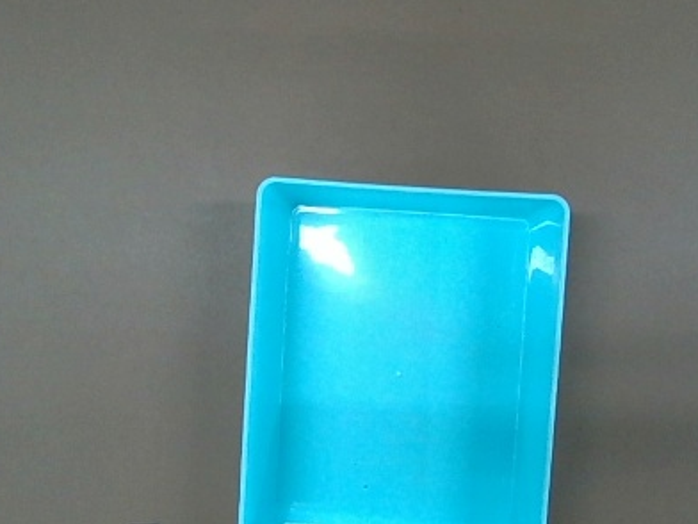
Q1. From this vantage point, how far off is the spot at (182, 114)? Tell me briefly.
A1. 0.652 metres from the camera.

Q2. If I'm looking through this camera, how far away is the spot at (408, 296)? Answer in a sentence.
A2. That's 0.633 metres.

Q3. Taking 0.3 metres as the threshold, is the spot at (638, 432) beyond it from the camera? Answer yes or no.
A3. yes

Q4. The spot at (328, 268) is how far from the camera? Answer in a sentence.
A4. I'd say 0.639 metres.

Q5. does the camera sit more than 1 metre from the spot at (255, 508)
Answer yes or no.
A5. no

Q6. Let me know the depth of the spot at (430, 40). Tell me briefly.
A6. Depth: 0.639 metres.

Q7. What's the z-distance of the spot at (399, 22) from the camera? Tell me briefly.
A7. 0.641 metres from the camera.

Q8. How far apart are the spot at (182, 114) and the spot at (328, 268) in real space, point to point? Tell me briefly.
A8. 0.192 metres or so.

